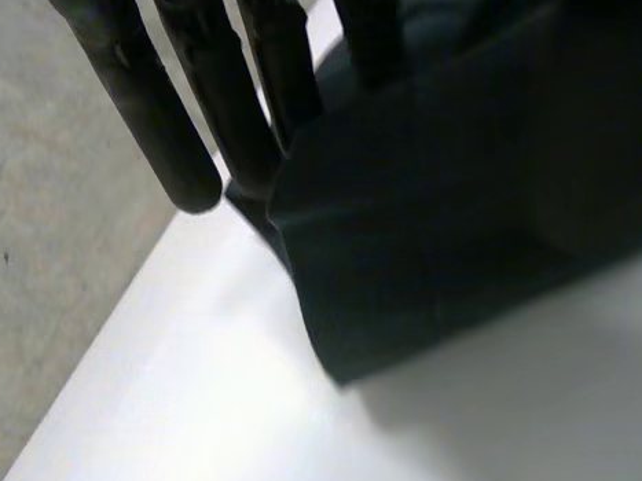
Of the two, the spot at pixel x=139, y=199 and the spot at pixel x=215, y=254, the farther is the spot at pixel x=139, y=199.
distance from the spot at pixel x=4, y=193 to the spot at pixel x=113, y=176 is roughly 3 inches
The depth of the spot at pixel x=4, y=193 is 18 inches.
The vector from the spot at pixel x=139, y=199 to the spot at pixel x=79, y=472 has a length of 9 inches.
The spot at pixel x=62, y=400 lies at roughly 19 inches from the camera.
